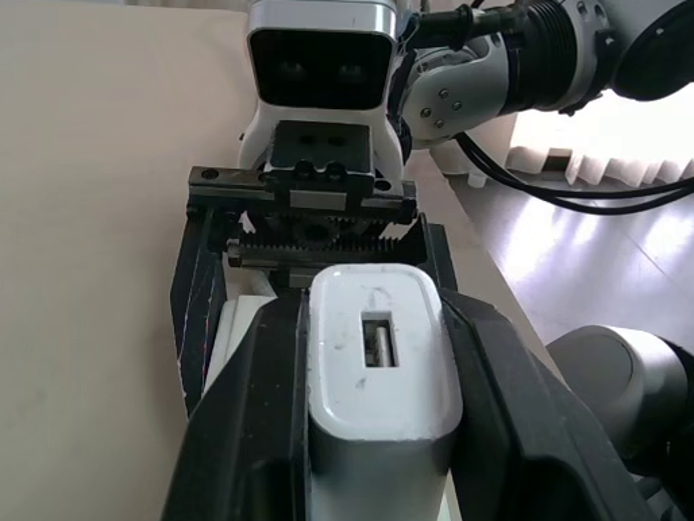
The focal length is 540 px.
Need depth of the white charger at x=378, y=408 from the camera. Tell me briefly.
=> It's roughly 2.9 inches from the lens.
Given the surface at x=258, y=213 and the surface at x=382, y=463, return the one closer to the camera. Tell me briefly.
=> Closer: the surface at x=382, y=463
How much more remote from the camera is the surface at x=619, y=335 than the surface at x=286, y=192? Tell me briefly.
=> It's 8.4 inches farther away.
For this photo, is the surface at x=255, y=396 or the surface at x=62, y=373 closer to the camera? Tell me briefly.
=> The surface at x=255, y=396.
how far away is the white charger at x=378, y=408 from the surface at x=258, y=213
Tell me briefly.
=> I get 4.4 inches.
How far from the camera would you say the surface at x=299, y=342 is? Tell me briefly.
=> 3.1 inches or so.
